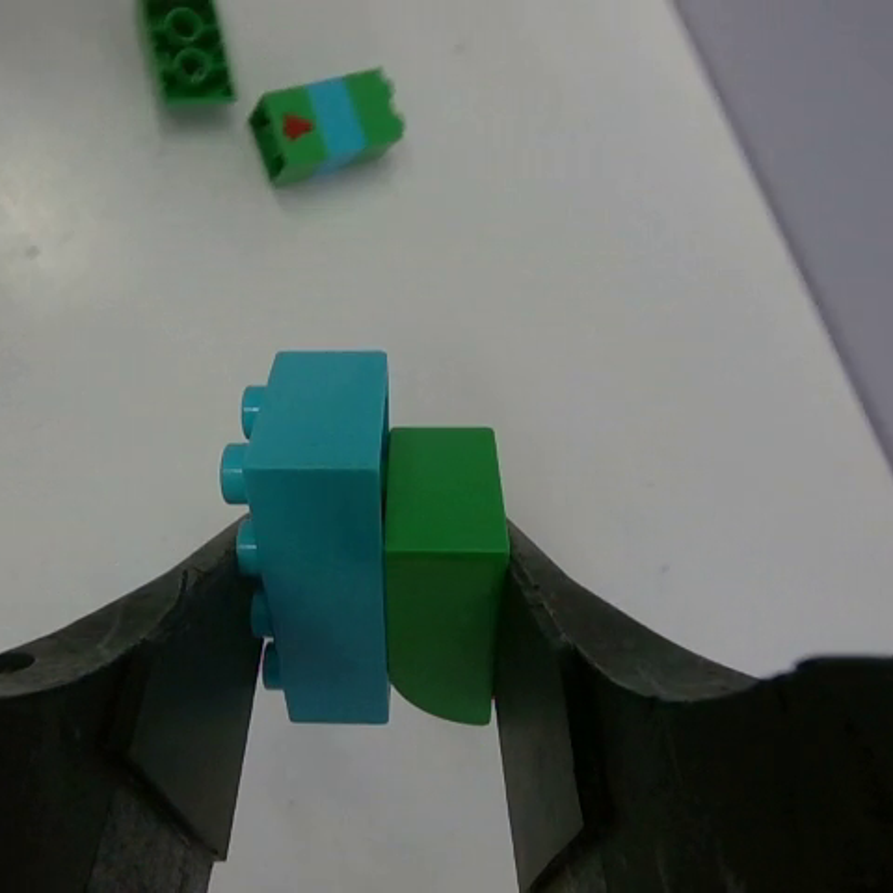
**Question:** Estimate the physical length of the teal lego @ (306, 473) from the picture.
**Answer:** I'd say 6.7 centimeters.

**Question:** The green lego @ (447, 544) to the teal lego @ (306, 473), how far?
**Answer:** approx 2.5 centimeters

